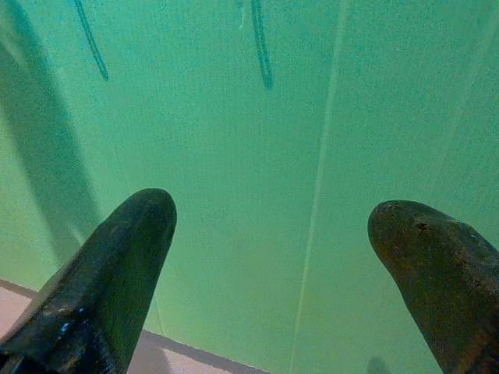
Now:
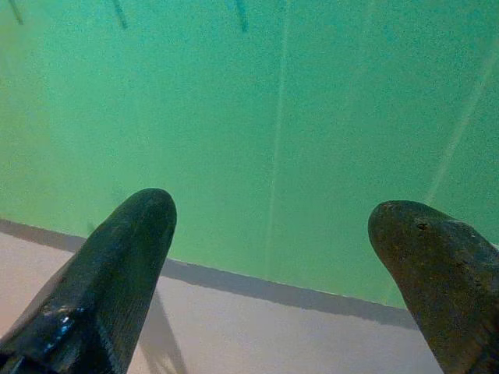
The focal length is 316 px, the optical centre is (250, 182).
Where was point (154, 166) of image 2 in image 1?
hidden
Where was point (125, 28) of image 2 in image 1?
[99, 74]
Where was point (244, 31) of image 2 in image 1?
[269, 83]
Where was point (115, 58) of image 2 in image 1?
[89, 112]
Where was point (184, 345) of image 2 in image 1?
out of view
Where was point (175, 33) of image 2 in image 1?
[168, 83]
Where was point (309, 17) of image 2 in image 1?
[375, 65]
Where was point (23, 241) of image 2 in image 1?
[11, 295]
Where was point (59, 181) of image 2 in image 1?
[38, 245]
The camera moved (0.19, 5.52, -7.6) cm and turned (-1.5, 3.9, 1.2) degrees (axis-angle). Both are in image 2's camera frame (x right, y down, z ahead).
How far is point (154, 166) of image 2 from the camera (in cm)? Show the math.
In image 1: hidden, so can't triangulate
Depth: about 29.7 cm
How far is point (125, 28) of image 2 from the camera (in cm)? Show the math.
In image 1: (99, 74)
Lens distortion: small
Corrected for the turn = (99, 74) rotated by (1.5, -3.9, -1.2) degrees = (68, 64)
Shift in x = 68 - 125 = -57 px
Pixels from centre = 68 - 250 = -182 px
Depth = (focal length * move right - pixels from centre * move ahead) / shift = (316 * 0.19 - (-182) * (-7.6)) / (-57) = (60.04 - 1383.2) / (-57) = -1323.16 / (-57) = 23.2 cm
